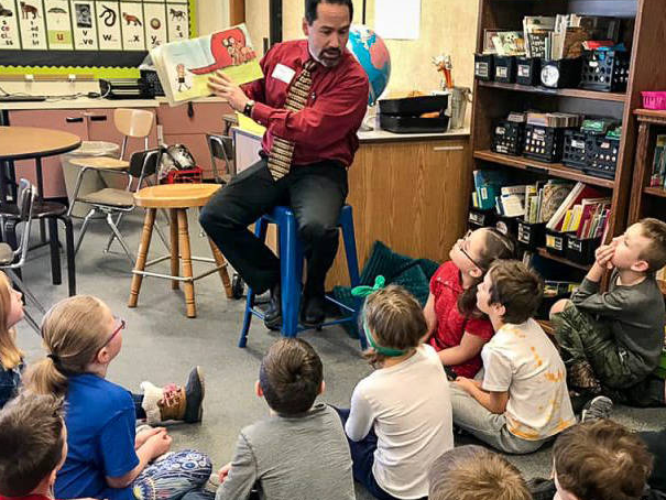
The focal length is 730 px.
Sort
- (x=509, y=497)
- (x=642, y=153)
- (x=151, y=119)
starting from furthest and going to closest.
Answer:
(x=151, y=119)
(x=642, y=153)
(x=509, y=497)

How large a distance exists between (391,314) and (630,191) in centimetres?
153

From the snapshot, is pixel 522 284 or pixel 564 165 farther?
pixel 564 165

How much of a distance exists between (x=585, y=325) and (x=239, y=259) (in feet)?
4.65

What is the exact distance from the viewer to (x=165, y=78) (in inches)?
104

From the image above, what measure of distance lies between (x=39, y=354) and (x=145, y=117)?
2.39 meters

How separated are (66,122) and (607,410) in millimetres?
4448

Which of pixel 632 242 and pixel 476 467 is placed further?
pixel 632 242

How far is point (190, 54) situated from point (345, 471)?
5.55 feet

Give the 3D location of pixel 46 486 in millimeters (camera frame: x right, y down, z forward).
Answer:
(-560, 462, 1423)

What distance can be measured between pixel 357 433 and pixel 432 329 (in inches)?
32.8

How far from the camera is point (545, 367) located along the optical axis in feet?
7.60

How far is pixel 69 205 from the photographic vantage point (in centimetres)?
493

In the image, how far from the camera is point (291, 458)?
169cm

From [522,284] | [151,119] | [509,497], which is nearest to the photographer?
[509,497]

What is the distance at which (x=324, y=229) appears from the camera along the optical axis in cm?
284

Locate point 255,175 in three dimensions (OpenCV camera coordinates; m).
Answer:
(-0.32, -0.31, 3.05)

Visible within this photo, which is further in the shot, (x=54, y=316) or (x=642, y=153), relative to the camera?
(x=642, y=153)

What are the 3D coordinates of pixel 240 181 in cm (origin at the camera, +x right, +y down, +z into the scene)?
(-39, -29, 306)

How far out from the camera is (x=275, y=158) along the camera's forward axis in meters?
3.00

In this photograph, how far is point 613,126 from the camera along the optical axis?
3.14 m

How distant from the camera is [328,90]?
2.91 m

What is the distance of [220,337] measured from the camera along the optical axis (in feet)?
10.7
